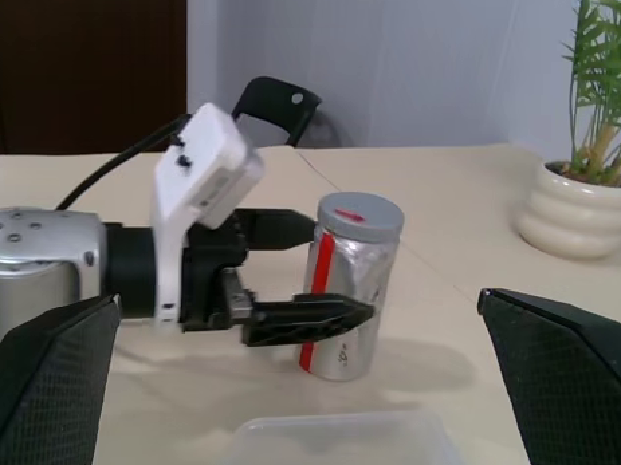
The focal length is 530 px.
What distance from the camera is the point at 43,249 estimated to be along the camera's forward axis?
0.219 metres

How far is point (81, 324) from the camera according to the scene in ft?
0.258

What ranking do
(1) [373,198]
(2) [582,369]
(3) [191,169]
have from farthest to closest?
(1) [373,198]
(3) [191,169]
(2) [582,369]

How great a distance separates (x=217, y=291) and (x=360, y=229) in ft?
0.275

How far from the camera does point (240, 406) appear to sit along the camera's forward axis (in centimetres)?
29.5

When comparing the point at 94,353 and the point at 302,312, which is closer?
the point at 94,353

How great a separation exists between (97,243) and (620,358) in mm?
210

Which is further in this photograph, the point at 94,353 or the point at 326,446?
the point at 326,446

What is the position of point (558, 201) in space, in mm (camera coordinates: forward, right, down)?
(533, 239, -29)

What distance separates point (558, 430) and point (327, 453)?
0.213m

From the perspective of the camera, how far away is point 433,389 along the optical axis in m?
0.333

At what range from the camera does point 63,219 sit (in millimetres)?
236

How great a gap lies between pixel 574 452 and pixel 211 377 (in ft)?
0.865

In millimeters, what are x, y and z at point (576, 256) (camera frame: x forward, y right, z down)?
(537, 259, 24)

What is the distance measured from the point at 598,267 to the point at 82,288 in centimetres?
48.8

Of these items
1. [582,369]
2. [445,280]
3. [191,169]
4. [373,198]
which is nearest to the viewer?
[582,369]

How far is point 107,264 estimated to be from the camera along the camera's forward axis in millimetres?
234

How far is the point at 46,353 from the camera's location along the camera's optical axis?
0.219 ft

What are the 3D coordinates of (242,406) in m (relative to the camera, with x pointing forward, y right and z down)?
(0.295, -0.039, 0.100)

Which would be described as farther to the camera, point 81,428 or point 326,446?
point 326,446

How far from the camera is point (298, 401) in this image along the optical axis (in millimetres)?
307

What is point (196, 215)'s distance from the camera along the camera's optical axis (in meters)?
0.229

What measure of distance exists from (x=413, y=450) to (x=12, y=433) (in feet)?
0.849
